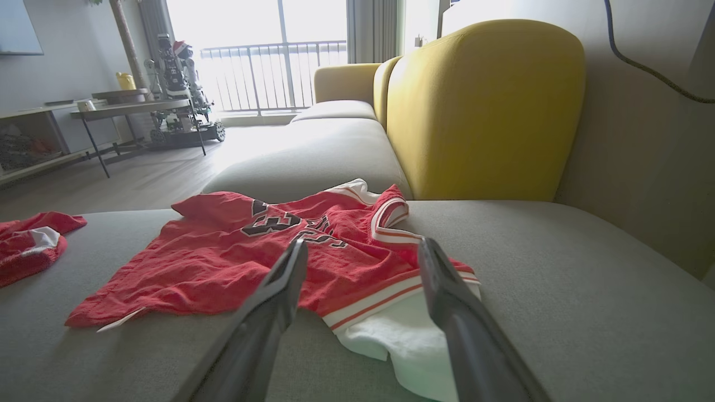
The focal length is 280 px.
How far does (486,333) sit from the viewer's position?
0.06m

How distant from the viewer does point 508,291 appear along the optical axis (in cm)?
27.6

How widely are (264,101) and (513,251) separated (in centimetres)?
384.8

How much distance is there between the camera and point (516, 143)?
548 millimetres

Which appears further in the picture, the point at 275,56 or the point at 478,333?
the point at 275,56

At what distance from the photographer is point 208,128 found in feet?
8.94

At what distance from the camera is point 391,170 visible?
75.3 cm

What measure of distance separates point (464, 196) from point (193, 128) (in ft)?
9.52

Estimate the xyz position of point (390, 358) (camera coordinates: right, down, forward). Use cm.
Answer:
(2.6, 12.4, 21.9)

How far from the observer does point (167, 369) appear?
0.22 meters

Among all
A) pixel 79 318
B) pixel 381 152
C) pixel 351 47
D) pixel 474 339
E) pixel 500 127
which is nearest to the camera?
pixel 474 339

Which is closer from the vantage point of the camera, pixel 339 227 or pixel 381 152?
pixel 339 227

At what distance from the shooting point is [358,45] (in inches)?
126.79

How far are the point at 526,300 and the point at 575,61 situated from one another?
1.541ft

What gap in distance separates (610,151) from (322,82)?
251.4cm

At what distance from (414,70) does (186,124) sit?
272.6 centimetres

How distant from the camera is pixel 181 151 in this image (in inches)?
99.35

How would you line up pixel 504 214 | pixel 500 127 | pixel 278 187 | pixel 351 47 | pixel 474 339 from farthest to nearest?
1. pixel 351 47
2. pixel 278 187
3. pixel 500 127
4. pixel 504 214
5. pixel 474 339

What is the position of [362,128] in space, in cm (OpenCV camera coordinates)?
(2.7, -32.6, 123.5)

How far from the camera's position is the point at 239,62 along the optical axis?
344.0 cm

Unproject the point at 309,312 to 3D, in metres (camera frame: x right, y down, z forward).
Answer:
(-0.045, 0.104, 0.260)

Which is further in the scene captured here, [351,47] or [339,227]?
[351,47]

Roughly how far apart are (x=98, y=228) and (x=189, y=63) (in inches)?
106.98
